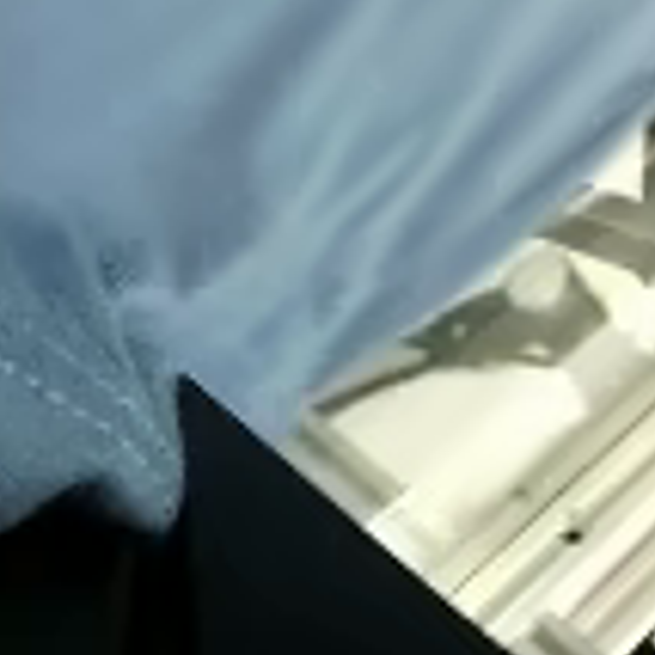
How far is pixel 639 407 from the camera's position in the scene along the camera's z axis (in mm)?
457

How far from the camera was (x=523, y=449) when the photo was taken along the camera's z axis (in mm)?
406

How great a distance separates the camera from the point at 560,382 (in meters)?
0.395

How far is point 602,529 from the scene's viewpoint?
1.495 ft

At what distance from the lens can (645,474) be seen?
470 millimetres

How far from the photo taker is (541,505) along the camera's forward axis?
440 mm

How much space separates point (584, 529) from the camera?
45.1 centimetres

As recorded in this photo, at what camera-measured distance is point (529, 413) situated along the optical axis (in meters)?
0.391
